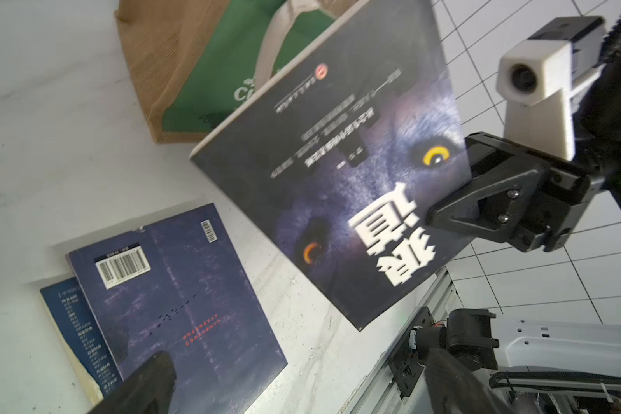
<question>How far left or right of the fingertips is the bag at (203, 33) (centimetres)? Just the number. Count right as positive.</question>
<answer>-7.4</answer>
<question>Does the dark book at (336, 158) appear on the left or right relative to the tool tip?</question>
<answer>right</answer>
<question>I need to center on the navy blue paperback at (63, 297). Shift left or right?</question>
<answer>left</answer>
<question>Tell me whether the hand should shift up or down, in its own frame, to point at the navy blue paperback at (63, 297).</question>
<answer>down</answer>
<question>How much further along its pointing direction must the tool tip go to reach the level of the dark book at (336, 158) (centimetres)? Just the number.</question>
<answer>9.0</answer>
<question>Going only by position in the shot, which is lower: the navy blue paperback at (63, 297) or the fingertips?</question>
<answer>the fingertips</answer>
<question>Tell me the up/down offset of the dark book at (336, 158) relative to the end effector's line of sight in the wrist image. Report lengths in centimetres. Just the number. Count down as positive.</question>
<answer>-4.5</answer>
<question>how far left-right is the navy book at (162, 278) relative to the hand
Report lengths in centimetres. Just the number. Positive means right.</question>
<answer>-13.2</answer>
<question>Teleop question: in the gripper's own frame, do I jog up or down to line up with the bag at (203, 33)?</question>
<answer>up</answer>
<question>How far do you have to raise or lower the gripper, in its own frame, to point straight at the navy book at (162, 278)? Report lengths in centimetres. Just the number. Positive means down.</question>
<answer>8.6</answer>
